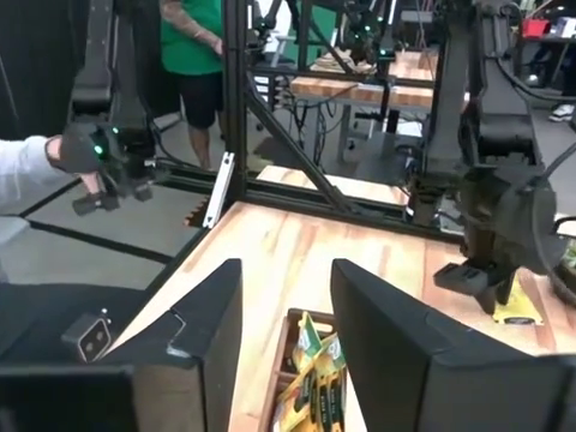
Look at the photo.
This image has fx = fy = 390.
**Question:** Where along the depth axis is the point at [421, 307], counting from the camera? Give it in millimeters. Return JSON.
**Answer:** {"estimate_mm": 78}

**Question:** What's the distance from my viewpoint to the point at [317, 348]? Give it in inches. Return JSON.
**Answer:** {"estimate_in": 16.5}

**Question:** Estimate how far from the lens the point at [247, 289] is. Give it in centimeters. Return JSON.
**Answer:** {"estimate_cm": 58.9}

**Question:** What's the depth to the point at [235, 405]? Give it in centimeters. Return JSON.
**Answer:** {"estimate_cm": 43.1}

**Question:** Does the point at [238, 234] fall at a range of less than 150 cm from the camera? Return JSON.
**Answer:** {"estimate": true}

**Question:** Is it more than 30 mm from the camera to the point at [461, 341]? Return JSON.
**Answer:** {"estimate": true}

